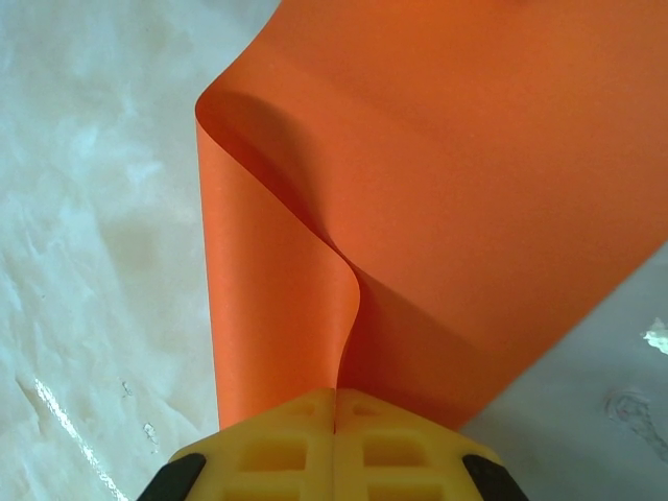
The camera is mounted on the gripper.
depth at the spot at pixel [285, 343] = 10 cm
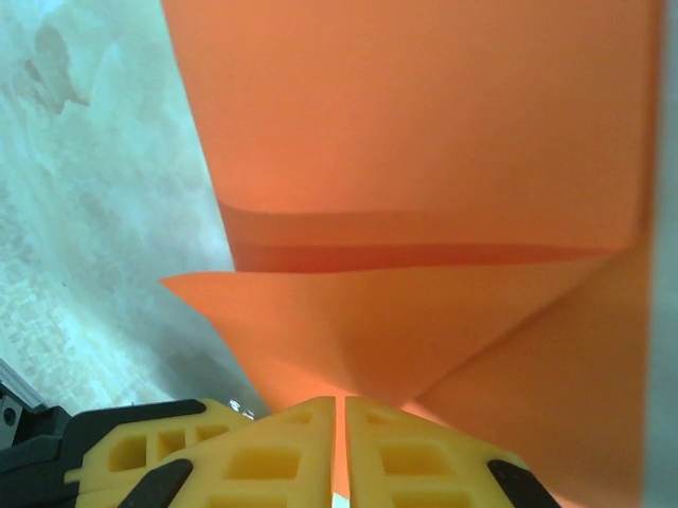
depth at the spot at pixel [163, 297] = 16 cm
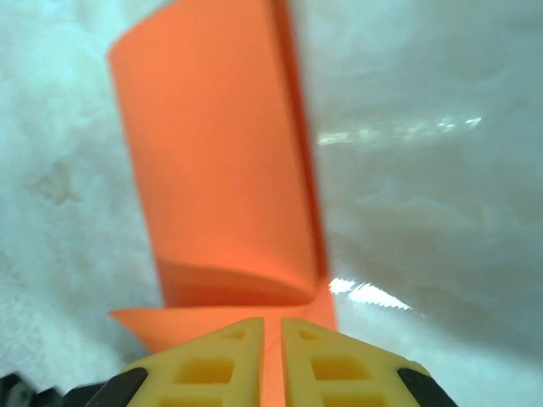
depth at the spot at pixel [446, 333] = 9 cm
